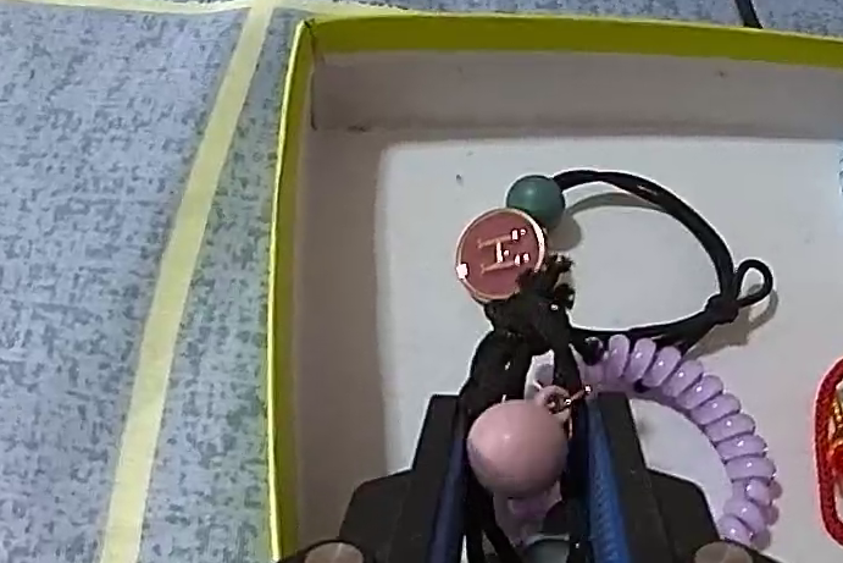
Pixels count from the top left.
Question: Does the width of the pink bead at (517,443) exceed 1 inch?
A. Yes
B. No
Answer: B. No

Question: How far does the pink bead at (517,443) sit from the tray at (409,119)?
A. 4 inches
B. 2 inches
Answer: A. 4 inches

